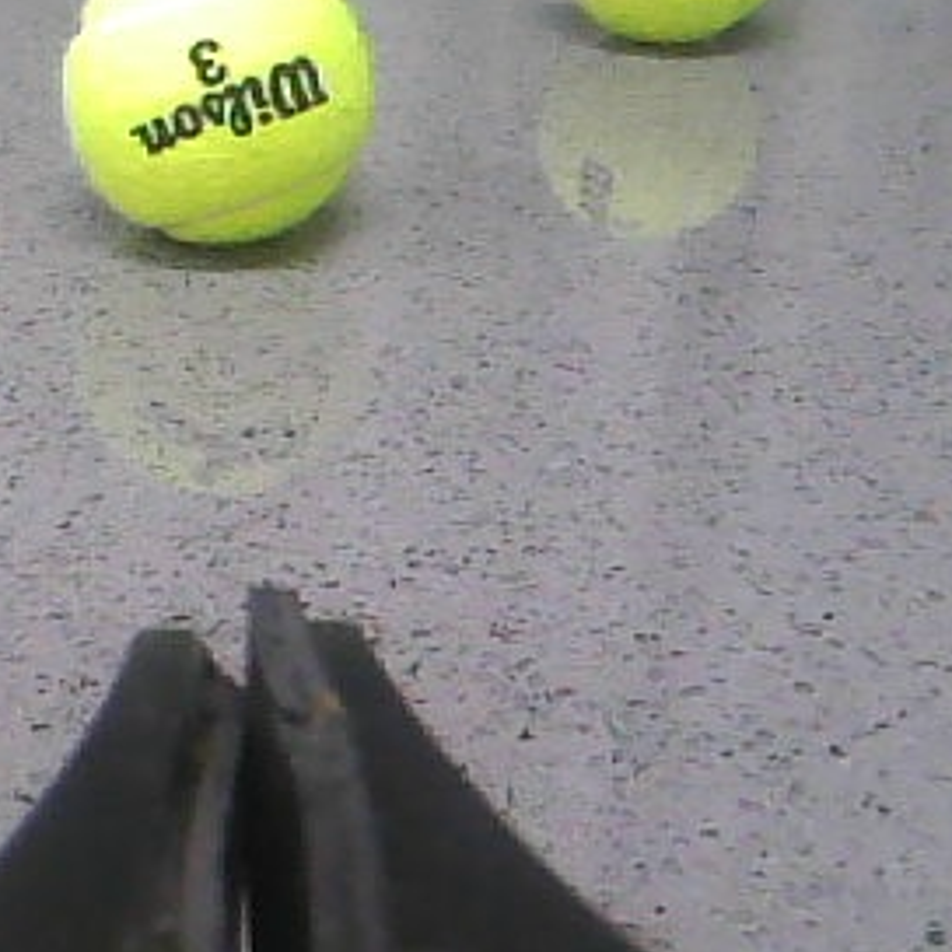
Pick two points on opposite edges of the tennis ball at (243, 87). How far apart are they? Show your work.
Physical size ≈ 6.6 cm
Opposite edges: (64, 87), (372, 87)
Apparent size = 372 − 64 = 308 px
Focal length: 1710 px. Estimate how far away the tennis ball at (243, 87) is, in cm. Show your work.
Depth = focal length × physical size / apparent size = 1710 × 6.6 / 308 = 36.6 cm
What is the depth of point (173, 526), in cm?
28.1
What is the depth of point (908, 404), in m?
0.32
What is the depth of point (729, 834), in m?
0.22
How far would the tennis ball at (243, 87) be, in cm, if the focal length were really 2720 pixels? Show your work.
Depth = focal length × physical size / apparent size = 2720 × 6.6 / 308 = 58.3 cm
